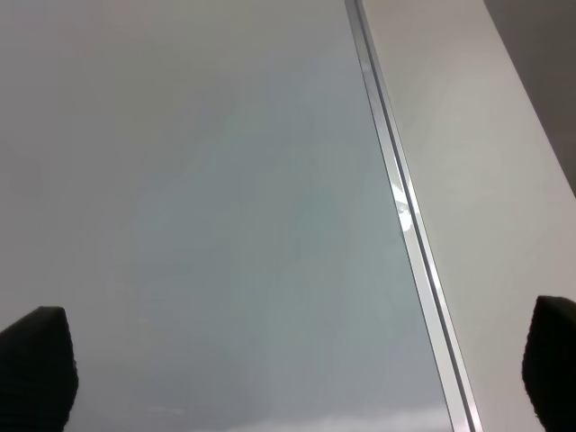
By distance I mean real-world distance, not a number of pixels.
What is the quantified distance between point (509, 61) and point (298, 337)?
1.137ft

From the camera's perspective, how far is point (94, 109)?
0.492 meters

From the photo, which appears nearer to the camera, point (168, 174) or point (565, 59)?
point (168, 174)

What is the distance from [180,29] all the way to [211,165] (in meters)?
0.178

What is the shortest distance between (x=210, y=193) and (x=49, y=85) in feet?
0.656

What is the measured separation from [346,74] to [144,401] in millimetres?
336

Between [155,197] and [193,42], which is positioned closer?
[155,197]

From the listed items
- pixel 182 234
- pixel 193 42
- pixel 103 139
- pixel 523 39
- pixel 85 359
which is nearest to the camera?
pixel 85 359

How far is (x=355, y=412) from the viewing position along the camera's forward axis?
34.0cm

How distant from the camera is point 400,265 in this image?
15.73 inches

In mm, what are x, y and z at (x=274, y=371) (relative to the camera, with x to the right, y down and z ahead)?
(-8, 100, 357)

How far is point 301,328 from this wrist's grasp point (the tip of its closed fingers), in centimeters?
25.8

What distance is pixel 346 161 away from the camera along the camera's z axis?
458 millimetres

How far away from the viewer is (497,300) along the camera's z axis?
0.385m

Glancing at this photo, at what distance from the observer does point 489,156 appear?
45.9 centimetres

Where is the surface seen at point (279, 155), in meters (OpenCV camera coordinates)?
(-0.006, -0.055, 0.464)

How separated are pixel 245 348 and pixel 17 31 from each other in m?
0.415

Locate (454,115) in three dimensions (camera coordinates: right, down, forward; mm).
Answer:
(151, -93, 486)

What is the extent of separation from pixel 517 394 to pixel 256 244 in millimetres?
204

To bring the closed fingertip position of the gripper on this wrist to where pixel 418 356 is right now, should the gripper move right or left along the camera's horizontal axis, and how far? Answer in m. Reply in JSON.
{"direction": "right", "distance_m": 0.083}

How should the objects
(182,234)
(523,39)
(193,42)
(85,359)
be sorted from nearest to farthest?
(85,359), (182,234), (193,42), (523,39)

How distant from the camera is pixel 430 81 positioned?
51.2 cm

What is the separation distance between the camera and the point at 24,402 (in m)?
0.099

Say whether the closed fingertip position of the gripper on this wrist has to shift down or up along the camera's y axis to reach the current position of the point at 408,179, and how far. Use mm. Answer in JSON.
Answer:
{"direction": "up", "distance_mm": 64}

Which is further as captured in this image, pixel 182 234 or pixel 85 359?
pixel 182 234

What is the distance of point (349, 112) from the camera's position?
48.9 cm

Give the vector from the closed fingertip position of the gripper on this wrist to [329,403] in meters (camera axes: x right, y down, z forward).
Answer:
(0.023, 0.085, 0.224)
